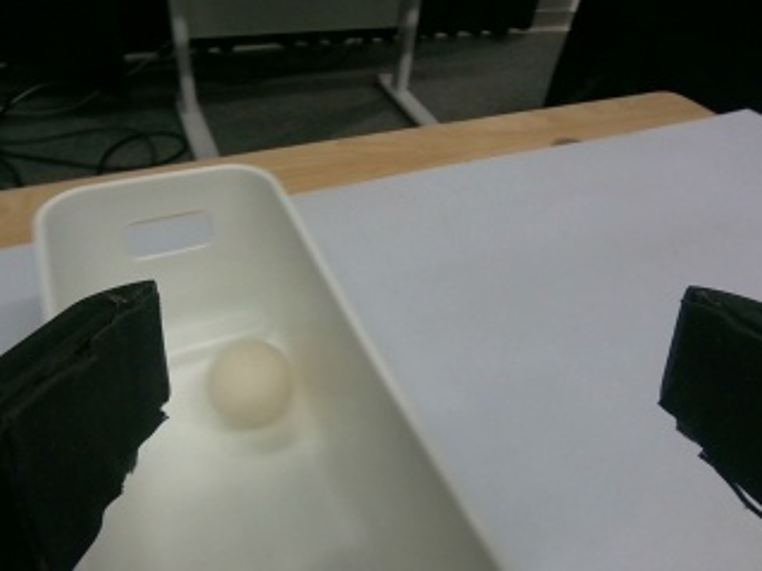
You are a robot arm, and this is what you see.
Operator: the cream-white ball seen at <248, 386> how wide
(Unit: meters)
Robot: 0.040 meters
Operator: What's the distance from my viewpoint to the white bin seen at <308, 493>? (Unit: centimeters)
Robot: 23.2 centimeters
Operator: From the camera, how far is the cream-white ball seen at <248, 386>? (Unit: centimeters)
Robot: 24.0 centimeters
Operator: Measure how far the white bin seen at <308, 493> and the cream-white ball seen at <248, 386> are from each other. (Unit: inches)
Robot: 2.2 inches
